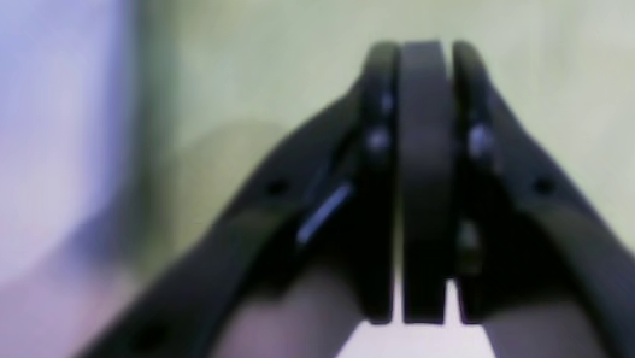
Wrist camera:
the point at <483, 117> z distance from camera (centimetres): 9.5
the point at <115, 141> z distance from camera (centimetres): 16.4
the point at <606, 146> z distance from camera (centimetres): 18.7
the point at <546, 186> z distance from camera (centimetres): 8.4
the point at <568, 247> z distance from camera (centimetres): 7.2
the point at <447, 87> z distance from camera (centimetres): 10.3
